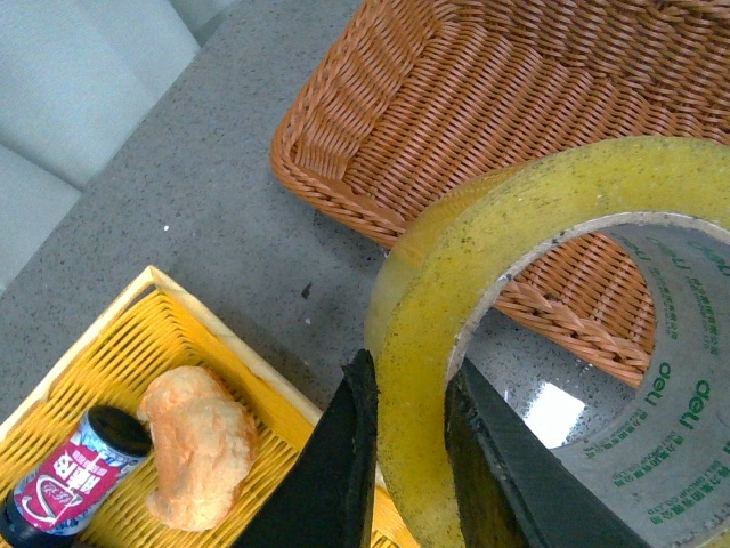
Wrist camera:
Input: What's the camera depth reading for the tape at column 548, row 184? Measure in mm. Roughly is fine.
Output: 87 mm.
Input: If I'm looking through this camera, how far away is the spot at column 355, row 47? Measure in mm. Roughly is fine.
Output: 308 mm.
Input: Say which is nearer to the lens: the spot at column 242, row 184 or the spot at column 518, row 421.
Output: The spot at column 518, row 421.
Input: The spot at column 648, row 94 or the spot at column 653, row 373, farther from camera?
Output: The spot at column 648, row 94.
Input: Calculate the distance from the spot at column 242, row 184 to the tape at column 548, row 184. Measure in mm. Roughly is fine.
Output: 313 mm.
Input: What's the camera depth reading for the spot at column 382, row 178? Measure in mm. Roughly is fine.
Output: 336 mm.
